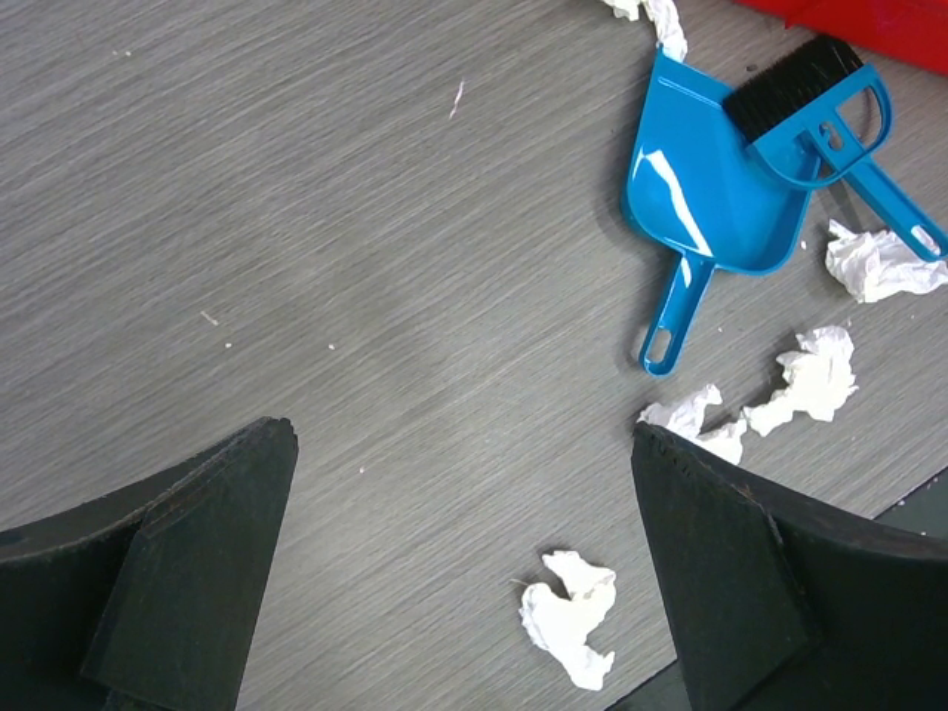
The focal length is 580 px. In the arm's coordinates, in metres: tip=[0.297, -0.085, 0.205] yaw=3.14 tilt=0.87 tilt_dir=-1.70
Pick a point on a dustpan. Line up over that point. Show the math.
Dustpan: pixel (696, 196)
Going straight down, the gripper lands at: (417, 383)
Offset right in the picture ≈ 0.171 m
Offset up in the picture ≈ 0.114 m
Picture right, in the arm's axes = (cos(yaw), sin(yaw)) = (cos(3.14), sin(3.14)) = (-1.000, 0.002)
Picture up, in the arm's axes = (-sin(yaw), cos(yaw)) = (-0.002, -1.000)
Move = offset right × picture right + offset up × picture up = 0.171 × (-1.000, 0.002) + 0.114 × (-0.002, -1.000) = (-0.171, -0.114) m
Goal = tip + move = (0.297, -0.085) + (-0.171, -0.114) = (0.126, -0.199) m
Distance to move = √((-0.171)² + (-0.114)²) = 0.206 m
Lined up before moving (within 0.02 m)? 0.206 ≥ 0.02, so no
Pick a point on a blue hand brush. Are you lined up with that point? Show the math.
Blue hand brush: pixel (788, 107)
Going straight down, the gripper lands at: (417, 383)
Offset right in the picture ≈ 0.228 m
Offset up in the picture ≈ 0.169 m
Picture right, in the arm's axes = (cos(yaw), sin(yaw)) = (cos(3.14), sin(3.14)) = (-1.000, 0.002)
Picture up, in the arm's axes = (-sin(yaw), cos(yaw)) = (-0.002, -1.000)
Move = offset right × picture right + offset up × picture up = 0.228 × (-1.000, 0.002) + 0.169 × (-0.002, -1.000) = (-0.228, -0.169) m
Goal = tip + move = (0.297, -0.085) + (-0.228, -0.169) = (0.069, -0.254) m
Distance to move = √((-0.228)² + (-0.169)²) = 0.284 m
Lined up (within 0.02 m)? 0.284 ≥ 0.02, so no
